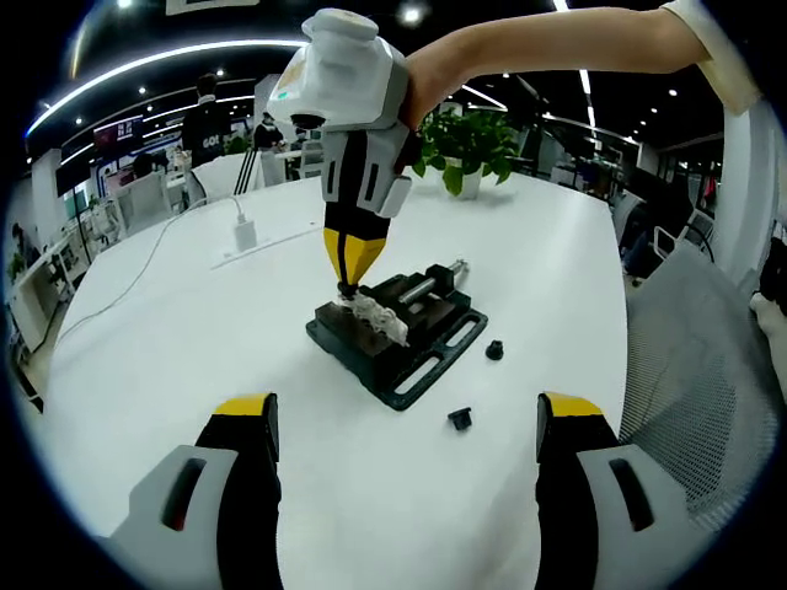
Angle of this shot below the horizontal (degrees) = 35
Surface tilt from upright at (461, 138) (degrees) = 21
